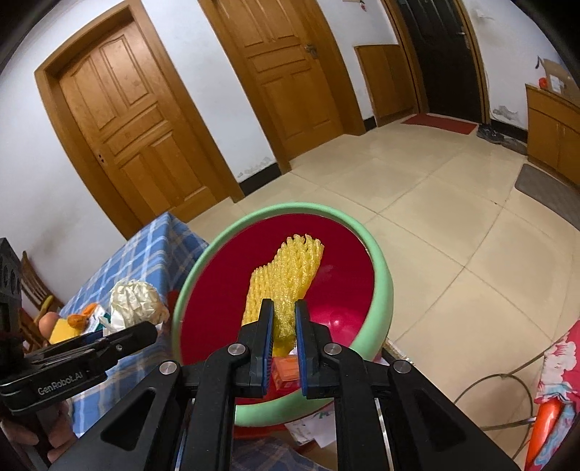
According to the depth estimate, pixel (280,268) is 150mm from the camera.
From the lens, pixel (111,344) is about 99mm away.
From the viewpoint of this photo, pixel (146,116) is 1233mm away.
